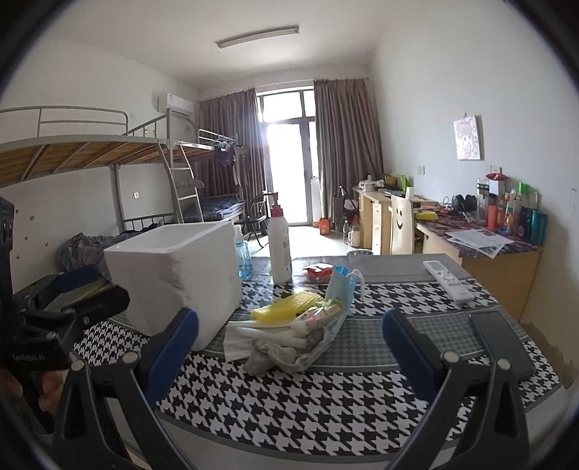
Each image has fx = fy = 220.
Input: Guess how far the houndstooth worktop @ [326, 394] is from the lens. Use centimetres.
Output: 21
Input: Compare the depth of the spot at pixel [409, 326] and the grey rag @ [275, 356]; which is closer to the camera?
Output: spot at pixel [409, 326]
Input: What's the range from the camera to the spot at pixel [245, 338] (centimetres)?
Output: 31
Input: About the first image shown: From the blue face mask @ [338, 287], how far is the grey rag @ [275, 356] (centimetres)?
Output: 15
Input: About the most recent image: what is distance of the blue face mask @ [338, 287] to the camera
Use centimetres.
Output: 34
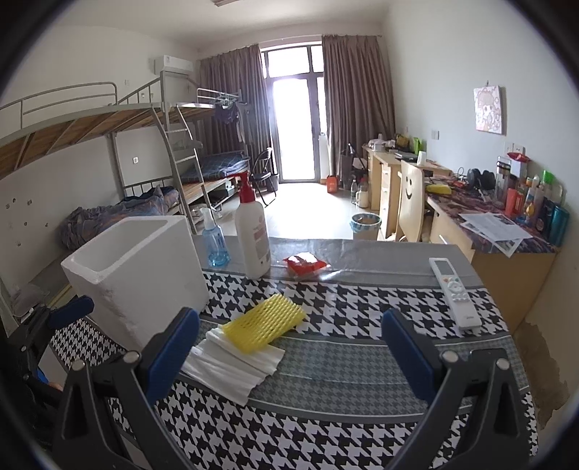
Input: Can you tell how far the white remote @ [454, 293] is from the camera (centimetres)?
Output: 30
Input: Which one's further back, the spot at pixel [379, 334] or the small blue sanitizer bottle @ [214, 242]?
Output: small blue sanitizer bottle @ [214, 242]
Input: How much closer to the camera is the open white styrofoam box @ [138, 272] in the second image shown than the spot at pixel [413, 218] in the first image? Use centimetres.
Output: 76
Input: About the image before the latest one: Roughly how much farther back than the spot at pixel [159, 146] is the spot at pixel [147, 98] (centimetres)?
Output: 63
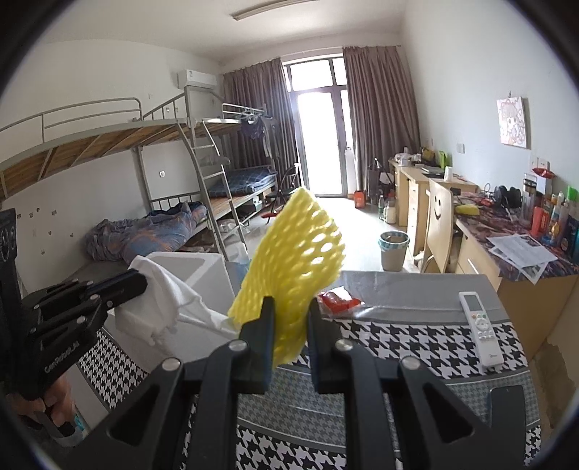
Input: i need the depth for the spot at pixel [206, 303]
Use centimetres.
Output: 29
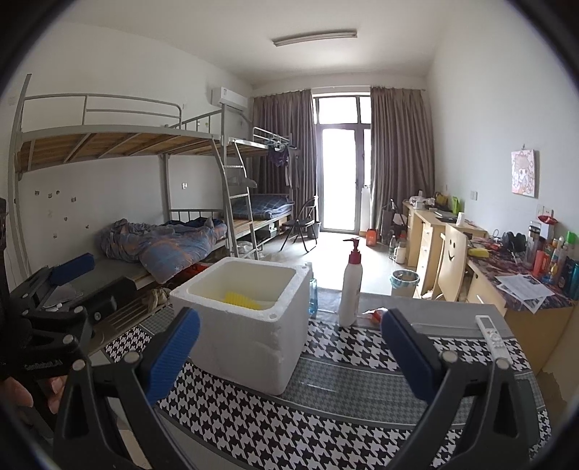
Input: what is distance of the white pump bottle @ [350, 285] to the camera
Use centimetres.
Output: 43
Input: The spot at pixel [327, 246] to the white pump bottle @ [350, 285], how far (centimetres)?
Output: 301
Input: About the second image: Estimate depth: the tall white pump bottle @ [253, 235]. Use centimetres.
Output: 38
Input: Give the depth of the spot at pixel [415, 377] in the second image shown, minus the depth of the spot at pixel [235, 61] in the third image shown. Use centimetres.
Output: -297
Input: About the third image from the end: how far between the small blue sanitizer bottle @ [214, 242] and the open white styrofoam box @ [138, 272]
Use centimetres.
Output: 24
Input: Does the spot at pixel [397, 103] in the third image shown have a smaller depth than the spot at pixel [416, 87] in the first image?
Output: No.
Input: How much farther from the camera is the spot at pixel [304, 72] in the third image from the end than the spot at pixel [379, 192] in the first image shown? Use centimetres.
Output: 53
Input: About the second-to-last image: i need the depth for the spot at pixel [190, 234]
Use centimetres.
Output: 165
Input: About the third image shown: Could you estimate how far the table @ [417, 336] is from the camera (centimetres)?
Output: 31
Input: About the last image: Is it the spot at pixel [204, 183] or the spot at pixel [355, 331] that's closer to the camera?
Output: spot at pixel [355, 331]
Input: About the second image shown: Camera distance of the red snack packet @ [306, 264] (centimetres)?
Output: 40
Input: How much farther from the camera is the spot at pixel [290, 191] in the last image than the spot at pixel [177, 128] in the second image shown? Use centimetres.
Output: 93
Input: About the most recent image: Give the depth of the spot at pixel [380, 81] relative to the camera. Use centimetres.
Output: 285
